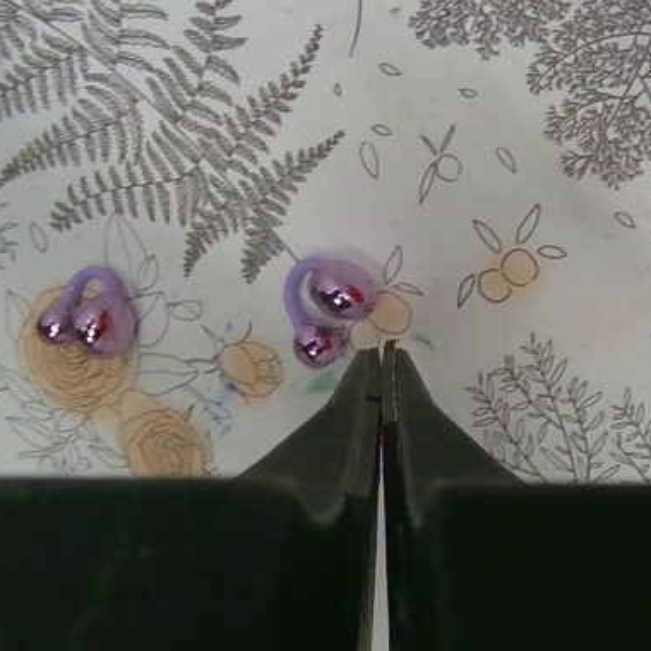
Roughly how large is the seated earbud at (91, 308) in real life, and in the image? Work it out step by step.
Real span ≈ 2.3 cm
Edges: (82, 344), (102, 268)
Span in pixels = √((102 − 82)² + (344 − 268)²) = 79 px
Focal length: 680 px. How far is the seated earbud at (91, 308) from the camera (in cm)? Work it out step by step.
Distance = focal length × real span ÷ span in pixels = 680 × 2.3 ÷ 79 = 19.8 cm
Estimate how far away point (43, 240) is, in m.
0.202
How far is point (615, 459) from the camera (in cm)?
17.4
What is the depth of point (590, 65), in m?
0.164
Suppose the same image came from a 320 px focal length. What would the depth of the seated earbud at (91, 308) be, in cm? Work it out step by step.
Distance = focal length × real span ÷ span in pixels = 320 × 2.3 ÷ 79 = 9.3 cm
